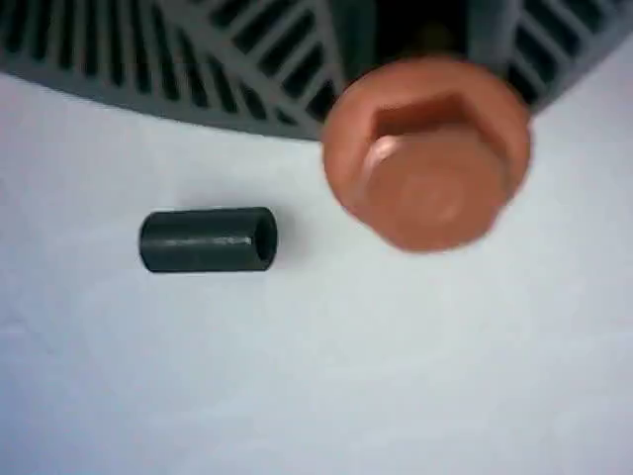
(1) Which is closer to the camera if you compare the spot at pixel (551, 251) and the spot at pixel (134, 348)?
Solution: the spot at pixel (134, 348)
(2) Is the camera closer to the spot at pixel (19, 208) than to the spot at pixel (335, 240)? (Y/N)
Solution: Y
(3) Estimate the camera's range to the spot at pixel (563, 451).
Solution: Approximately 245 millimetres.
